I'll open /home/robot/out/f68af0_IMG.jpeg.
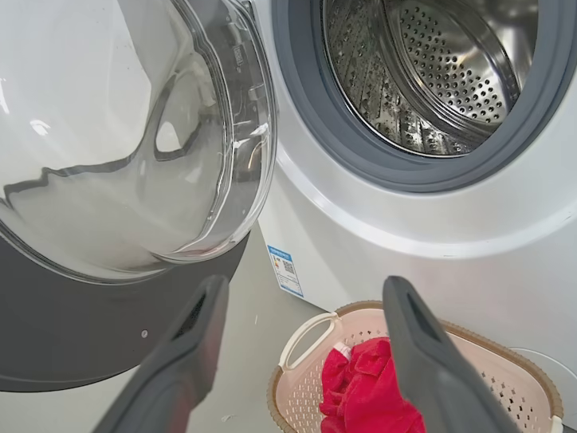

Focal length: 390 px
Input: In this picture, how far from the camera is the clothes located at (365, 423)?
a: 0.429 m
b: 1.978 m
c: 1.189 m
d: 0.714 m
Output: a
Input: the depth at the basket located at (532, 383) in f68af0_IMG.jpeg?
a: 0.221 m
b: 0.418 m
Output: b
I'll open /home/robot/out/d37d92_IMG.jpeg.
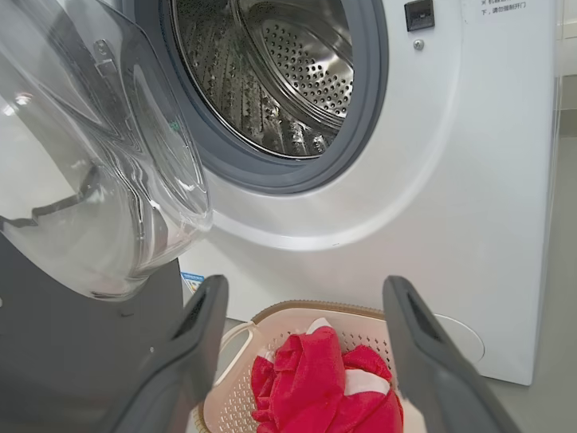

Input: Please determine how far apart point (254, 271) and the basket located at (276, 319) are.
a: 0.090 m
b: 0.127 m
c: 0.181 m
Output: a
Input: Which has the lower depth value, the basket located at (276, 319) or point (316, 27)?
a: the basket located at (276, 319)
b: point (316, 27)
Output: a
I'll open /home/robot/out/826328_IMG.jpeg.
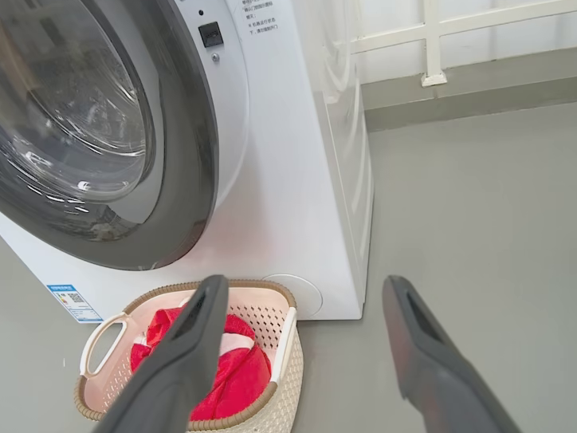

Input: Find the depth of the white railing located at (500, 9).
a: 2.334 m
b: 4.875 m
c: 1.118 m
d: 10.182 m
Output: c
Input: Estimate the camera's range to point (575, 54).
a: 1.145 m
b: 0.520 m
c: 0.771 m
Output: a
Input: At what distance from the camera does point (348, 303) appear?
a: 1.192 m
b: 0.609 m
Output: b
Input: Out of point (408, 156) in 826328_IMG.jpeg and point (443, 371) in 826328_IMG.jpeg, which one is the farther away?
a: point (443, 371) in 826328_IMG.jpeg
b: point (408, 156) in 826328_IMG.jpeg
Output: b
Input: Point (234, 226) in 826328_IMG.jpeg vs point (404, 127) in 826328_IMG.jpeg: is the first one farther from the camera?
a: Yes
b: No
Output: b
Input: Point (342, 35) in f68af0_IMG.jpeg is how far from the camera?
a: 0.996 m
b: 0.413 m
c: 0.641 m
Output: c
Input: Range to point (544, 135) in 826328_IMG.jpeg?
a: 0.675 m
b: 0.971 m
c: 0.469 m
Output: b
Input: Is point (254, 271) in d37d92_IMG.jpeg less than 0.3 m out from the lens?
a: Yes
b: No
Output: b
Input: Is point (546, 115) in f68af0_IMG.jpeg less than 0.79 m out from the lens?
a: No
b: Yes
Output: b
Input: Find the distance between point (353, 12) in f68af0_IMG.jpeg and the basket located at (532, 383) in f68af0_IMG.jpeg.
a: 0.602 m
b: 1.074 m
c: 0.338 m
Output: a
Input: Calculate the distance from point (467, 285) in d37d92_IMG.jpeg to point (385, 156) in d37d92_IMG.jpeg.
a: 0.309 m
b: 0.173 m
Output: b
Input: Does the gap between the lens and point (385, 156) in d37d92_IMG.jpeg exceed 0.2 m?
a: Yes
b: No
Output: a
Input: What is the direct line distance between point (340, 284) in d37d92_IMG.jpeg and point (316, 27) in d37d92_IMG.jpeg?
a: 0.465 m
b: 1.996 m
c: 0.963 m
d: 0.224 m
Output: a
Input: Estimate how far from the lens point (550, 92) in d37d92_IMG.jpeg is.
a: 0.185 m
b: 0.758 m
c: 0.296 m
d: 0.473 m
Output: c
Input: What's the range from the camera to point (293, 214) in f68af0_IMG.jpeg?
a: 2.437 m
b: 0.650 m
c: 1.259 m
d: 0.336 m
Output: b
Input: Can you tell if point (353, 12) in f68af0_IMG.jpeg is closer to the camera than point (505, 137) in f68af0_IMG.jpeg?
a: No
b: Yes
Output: a
